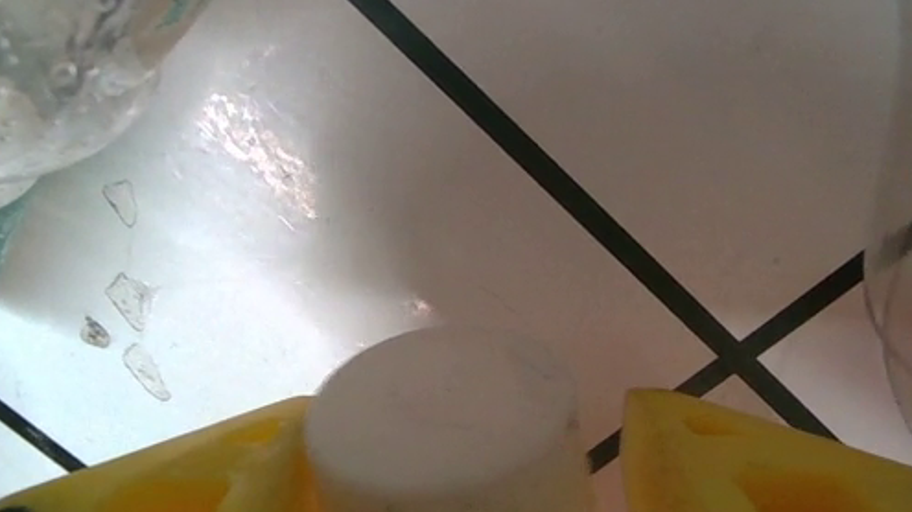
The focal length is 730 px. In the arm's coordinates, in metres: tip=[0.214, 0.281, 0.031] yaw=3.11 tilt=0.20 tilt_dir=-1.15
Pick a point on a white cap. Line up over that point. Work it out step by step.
White cap: pixel (444, 441)
Spot straight below the gripper: (478, 430)
Offset right in the picture ≈ -0.004 m
Offset up in the picture ≈ 0.000 m
Picture right, in the arm's axes = (cos(yaw), sin(yaw)) = (cos(3.11), sin(3.11)) = (-1.000, 0.032)
Picture up, in the arm's axes = (-sin(yaw), cos(yaw)) = (-0.032, -1.000)
Move = offset right * picture right + offset up * picture up = -0.004 * (-1.000, 0.032) + 0.000 * (-0.032, -1.000) = (0.004, 0.000) m
Goal = tip + move = (0.214, 0.281) + (0.004, 0.000) = (0.218, 0.281) m
Distance to move = sqrt(0.004^2 + 0.000^2) = 0.004 m
Lined up already (within 0.02 m)? 0.004 < 0.02, so yes
